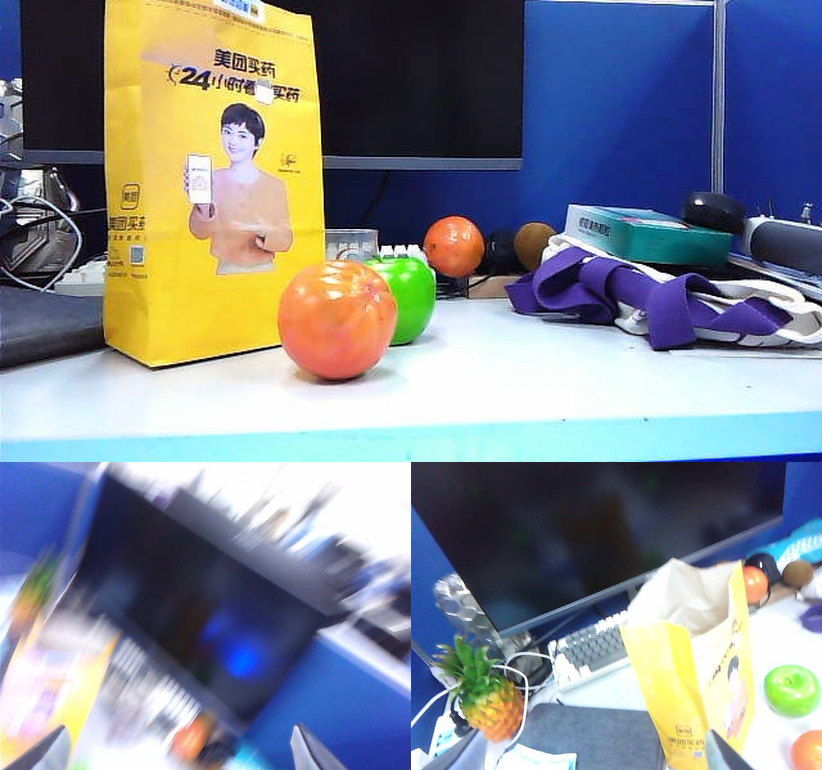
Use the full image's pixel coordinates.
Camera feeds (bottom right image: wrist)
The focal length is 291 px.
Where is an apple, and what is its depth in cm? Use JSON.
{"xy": [791, 689], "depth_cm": 43.4}
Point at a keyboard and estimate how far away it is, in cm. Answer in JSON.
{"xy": [594, 650], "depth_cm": 64.5}
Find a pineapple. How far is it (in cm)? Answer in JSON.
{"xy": [485, 700], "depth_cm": 50.8}
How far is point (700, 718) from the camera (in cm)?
33.5
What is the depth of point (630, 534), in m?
0.517
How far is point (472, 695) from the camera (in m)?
0.505
